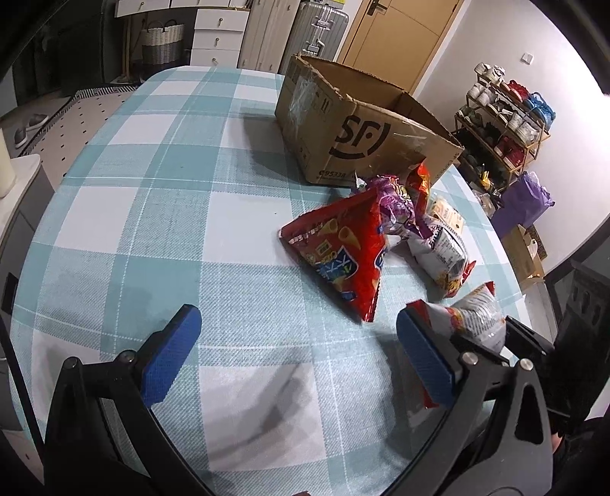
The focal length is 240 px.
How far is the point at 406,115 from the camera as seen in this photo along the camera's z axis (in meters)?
0.364

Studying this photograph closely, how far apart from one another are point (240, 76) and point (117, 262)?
521 mm

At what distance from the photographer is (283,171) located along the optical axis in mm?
293

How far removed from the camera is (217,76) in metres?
0.431

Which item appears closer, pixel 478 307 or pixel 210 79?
pixel 478 307

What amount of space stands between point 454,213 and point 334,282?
0.284 m

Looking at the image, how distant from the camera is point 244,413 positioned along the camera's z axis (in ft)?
0.447

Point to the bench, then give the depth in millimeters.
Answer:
(152,198), 213 millimeters

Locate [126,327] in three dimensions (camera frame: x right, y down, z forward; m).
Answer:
(-0.140, 0.068, 0.141)

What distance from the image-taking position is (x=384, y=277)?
0.805ft

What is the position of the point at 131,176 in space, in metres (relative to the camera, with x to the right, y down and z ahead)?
(-0.201, -0.079, 0.219)

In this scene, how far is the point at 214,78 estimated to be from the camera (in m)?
0.425

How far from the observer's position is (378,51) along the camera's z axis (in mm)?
1813

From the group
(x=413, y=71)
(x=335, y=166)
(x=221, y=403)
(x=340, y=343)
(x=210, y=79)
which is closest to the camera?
(x=221, y=403)

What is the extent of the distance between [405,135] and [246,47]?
1882mm

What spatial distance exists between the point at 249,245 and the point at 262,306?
0.061 m

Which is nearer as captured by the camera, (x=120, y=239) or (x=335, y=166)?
(x=120, y=239)

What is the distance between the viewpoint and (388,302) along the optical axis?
22.9 centimetres
